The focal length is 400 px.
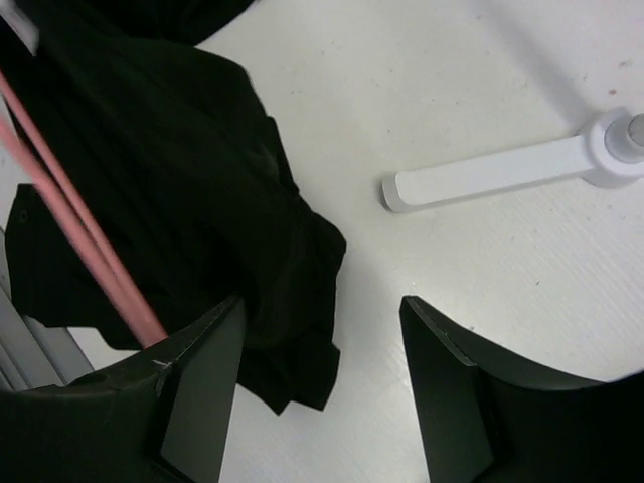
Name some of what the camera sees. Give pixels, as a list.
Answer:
- shirt (171, 151)

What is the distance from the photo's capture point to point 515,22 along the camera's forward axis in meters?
0.341

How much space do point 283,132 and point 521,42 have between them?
0.220 m

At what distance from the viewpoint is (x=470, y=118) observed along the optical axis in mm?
334

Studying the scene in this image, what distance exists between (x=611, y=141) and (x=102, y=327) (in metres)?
0.433

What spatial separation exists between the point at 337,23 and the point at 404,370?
0.309 meters

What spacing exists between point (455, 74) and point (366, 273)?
0.188 metres

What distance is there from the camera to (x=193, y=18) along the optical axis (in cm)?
36.7

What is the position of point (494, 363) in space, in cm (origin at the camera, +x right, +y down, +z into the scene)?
(3.4, 2.5, 8.1)

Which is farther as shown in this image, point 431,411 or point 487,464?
point 431,411

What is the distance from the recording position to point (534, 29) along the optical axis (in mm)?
338

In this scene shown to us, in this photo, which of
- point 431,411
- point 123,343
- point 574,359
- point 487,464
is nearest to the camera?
point 487,464

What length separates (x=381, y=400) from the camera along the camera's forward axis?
12.18 inches

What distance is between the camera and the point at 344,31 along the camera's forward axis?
35.7cm

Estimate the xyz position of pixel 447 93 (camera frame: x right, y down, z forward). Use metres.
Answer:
(0.104, -0.130, 0.339)

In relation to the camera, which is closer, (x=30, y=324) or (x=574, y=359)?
(x=574, y=359)

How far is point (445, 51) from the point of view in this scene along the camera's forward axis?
344 millimetres

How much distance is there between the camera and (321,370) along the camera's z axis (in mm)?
301
